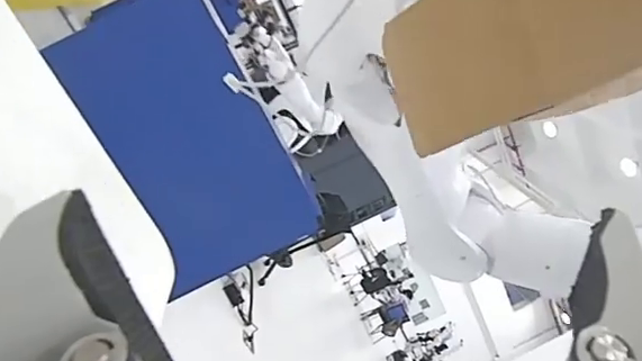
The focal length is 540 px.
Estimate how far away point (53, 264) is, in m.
0.088
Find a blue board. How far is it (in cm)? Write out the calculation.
Position in the image: (202, 159)
Opposite edges: (113, 3), (251, 261)
Apparent size = √((251 - 113)² + (261 - 3)²) = 293 px
Physical size ≈ 61.9 cm
Distance from the camera = focal length × physical size / apparent size = 540 × 61.9 / 293 = 114.1 cm
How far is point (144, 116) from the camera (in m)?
1.127
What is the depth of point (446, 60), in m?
0.281
